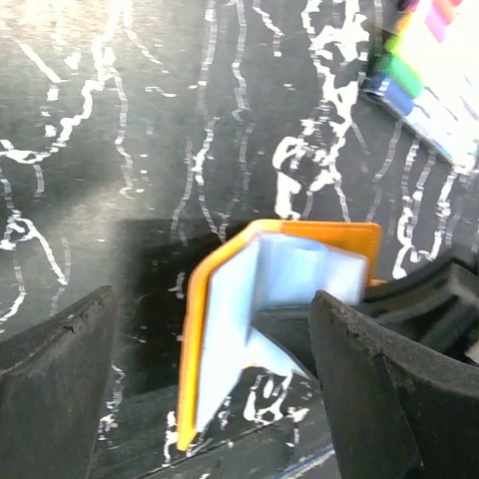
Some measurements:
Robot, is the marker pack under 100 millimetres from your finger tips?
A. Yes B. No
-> B.
